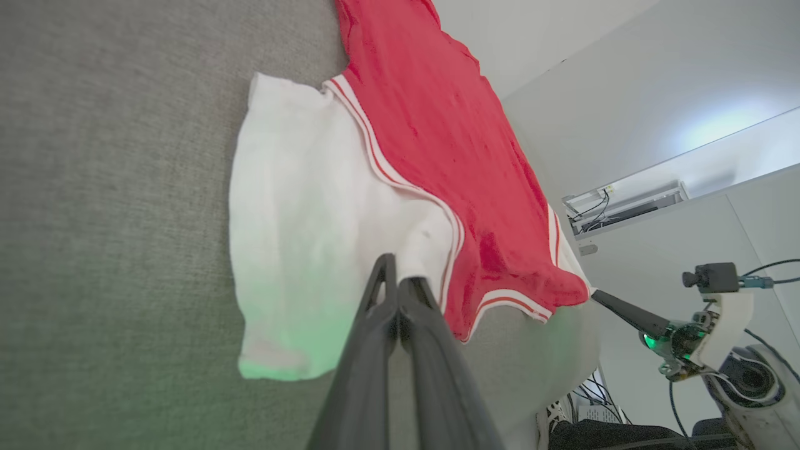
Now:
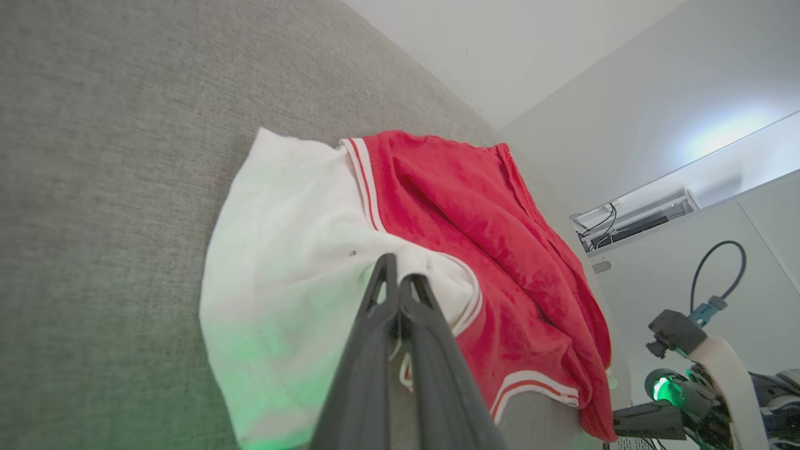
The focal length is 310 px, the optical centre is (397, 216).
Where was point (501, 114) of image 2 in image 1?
[498, 90]
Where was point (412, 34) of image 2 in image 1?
hidden
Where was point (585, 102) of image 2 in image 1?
[583, 83]
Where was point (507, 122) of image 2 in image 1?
[504, 99]
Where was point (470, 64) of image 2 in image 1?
[469, 35]
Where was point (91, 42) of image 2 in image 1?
out of view
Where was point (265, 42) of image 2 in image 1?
out of view
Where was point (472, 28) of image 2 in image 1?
out of view
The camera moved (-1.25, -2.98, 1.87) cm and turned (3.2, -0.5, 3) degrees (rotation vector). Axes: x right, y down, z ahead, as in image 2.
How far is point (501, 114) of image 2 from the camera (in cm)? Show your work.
Same point in image 1: (498, 90)
Lens distortion: small
Without the rotation = (498, 90) rotated by (-3.2, 0.5, -3) degrees = (493, 104)
Parallax in y = 104 − 114 = -10 px
Pixels from centre = 104 − 216 = -112 px
Depth = (focal length × move down − pixels from centre × move ahead) ÷ parallax = (310 × (-2.98) − (-112) × 1.87) ÷ (-10) = (-923.8 − (-209.44)) ÷ (-10) = -714.36 ÷ (-10) = 71.4 cm
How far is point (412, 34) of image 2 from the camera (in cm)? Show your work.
Same point in image 1: hidden, so can't triangulate
Estimated depth ≈ 49.1 cm
